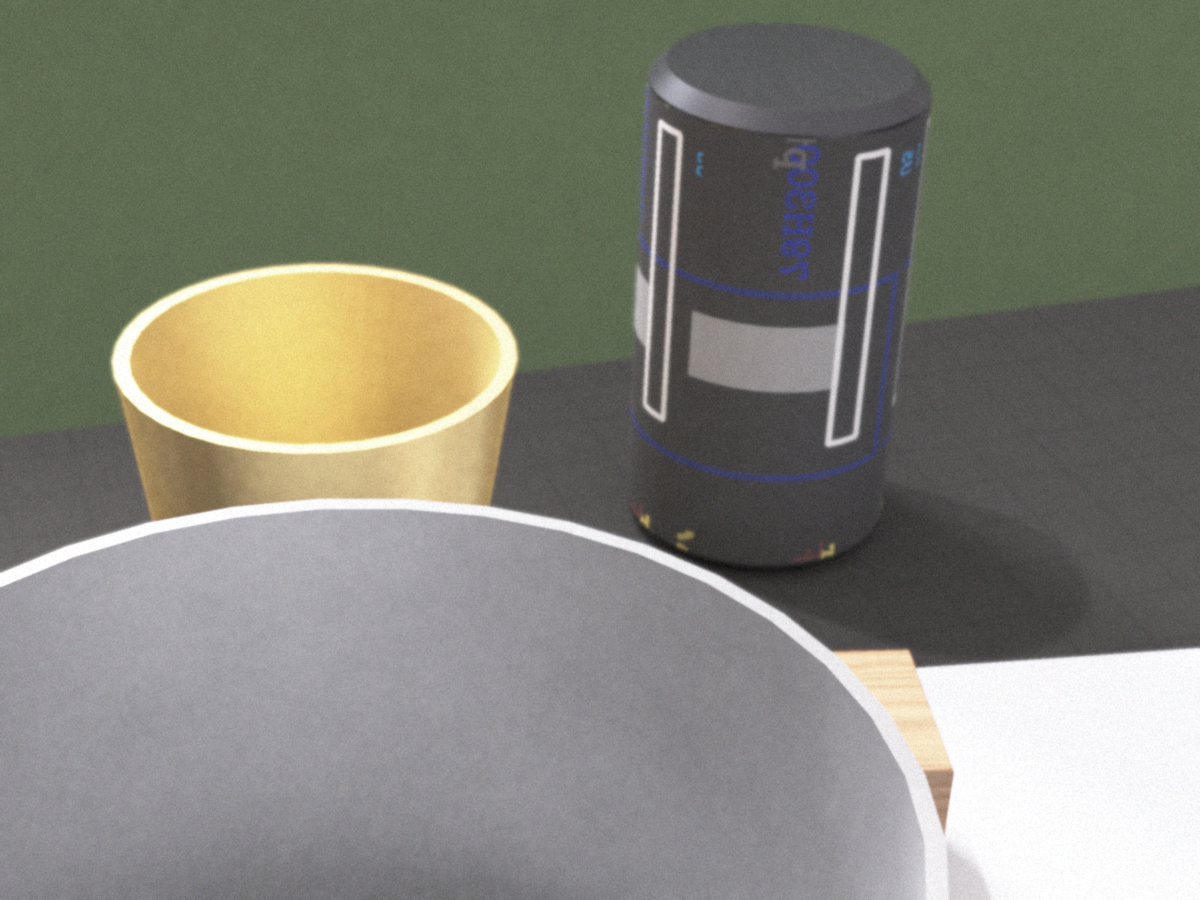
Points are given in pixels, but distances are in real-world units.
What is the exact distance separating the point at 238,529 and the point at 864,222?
0.590 ft

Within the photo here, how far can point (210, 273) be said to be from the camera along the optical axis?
2.749ft

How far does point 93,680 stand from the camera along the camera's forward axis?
36.8 cm

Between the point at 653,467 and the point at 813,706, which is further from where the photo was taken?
the point at 653,467

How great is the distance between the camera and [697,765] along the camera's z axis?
0.372 metres

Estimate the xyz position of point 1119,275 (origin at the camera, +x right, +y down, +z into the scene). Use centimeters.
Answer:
(24.0, -8.1, 98.7)

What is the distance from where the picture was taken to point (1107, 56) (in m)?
0.925

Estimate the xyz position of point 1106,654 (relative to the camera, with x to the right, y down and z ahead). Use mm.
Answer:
(120, 49, 506)

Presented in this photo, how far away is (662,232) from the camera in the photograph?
0.497m

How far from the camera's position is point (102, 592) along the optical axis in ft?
1.185

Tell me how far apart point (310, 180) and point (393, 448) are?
443mm

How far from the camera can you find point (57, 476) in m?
0.558

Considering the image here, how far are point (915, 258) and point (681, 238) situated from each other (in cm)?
47.0

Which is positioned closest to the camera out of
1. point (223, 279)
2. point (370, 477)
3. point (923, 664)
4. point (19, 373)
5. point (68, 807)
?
point (68, 807)

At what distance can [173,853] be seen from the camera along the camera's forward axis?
0.395m

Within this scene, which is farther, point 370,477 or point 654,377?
point 654,377

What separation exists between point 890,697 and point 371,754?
0.104m
